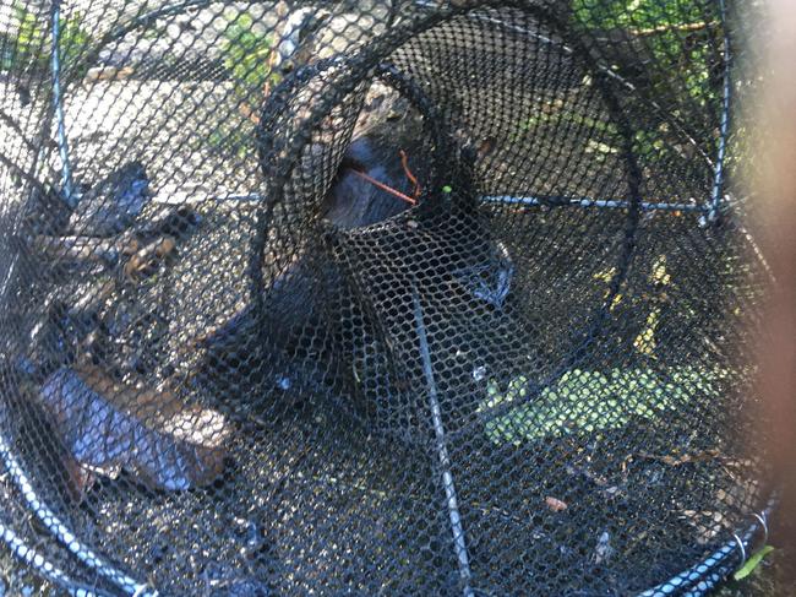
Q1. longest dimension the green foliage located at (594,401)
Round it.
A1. 14cm

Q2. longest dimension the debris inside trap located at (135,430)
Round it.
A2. 11cm

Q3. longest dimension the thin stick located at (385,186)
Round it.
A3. 5cm

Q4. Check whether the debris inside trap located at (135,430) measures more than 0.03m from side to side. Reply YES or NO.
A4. YES

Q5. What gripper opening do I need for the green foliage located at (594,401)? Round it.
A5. 3cm

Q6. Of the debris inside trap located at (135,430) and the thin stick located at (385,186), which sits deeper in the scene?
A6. the thin stick

